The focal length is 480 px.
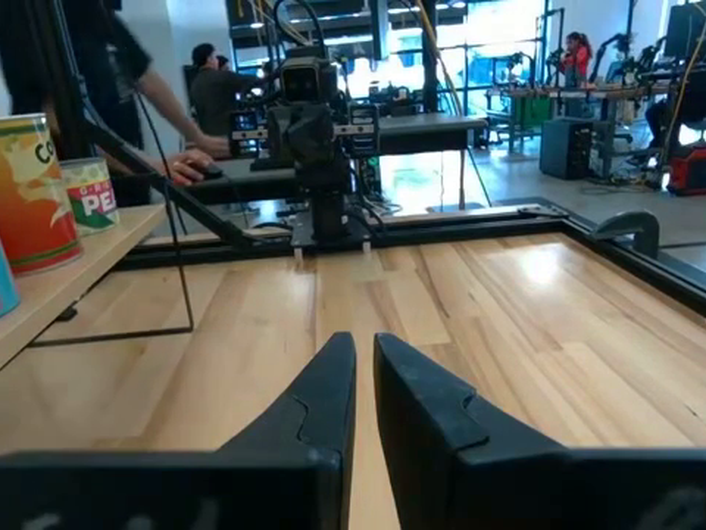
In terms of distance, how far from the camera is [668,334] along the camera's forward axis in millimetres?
473

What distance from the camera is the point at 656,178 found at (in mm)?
4720

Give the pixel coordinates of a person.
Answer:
(118, 66)

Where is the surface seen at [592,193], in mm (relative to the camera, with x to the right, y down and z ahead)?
(2258, -676, 4702)

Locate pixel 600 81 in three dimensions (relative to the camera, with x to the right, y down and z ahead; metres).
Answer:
(2.674, -1.985, 5.371)

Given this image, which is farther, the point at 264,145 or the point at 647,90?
the point at 647,90

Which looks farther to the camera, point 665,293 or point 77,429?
point 665,293

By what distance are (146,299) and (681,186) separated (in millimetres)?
5042

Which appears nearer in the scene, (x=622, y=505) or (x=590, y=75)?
(x=622, y=505)

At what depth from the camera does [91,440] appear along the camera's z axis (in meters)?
0.365

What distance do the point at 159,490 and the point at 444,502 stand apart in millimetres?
45

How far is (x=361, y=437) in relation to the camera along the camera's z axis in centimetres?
35.8

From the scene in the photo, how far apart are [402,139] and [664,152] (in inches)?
185.17

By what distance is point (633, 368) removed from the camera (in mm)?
424

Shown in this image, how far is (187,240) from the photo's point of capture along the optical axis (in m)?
0.814

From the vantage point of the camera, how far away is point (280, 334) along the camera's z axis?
1.699 feet

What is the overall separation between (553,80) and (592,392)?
234.56 inches

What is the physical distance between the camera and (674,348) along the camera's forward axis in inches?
17.74
